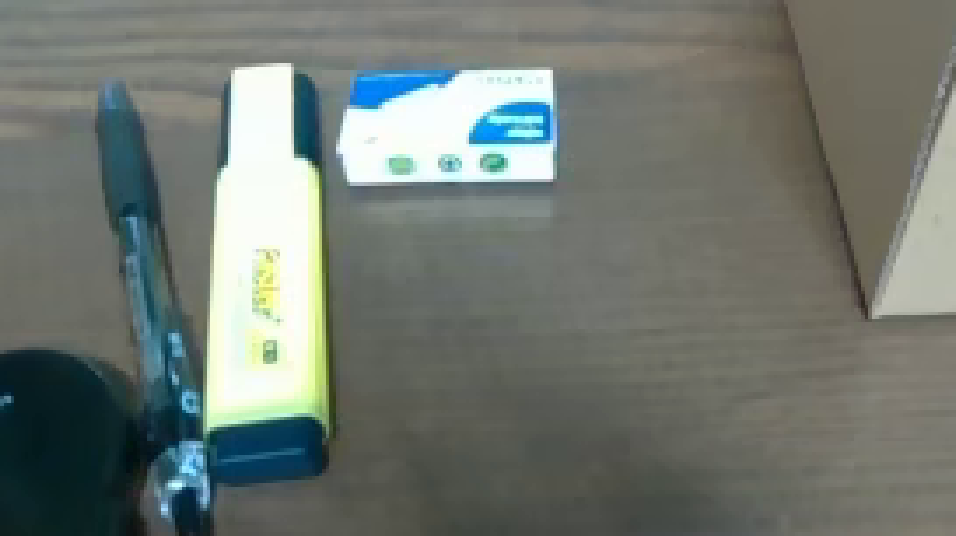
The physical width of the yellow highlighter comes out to 2.5 cm.
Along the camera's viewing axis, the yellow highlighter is 24.9 cm out.
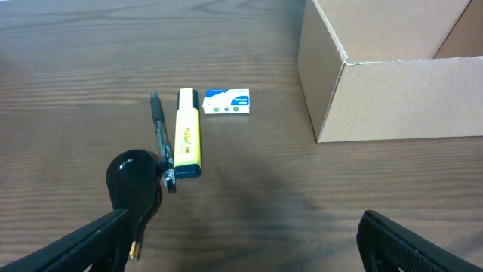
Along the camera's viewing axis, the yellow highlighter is 24.9 cm out.
